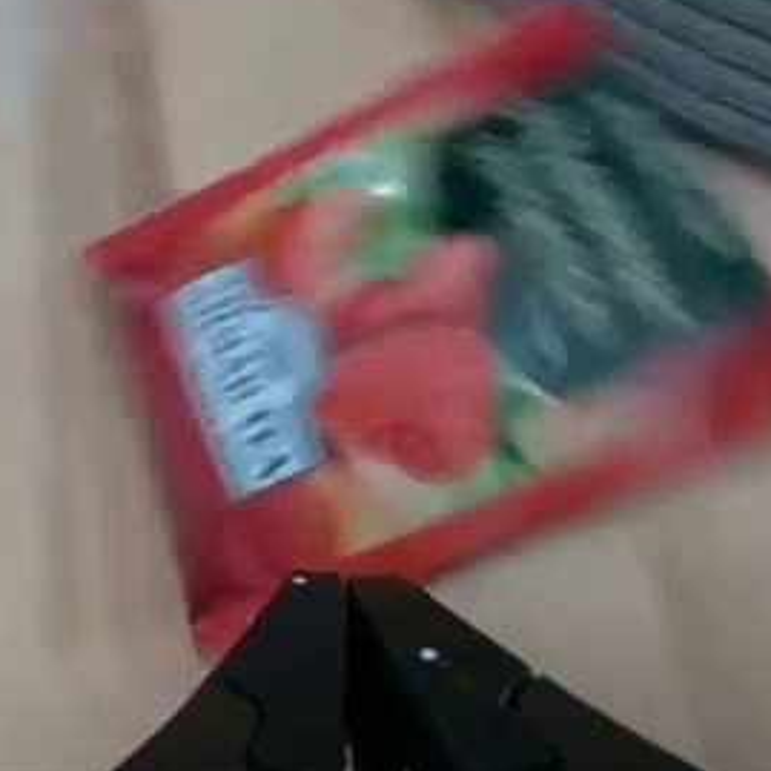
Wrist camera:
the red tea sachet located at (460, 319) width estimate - 7.3 centimetres.
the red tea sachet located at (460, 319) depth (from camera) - 11.3 centimetres.
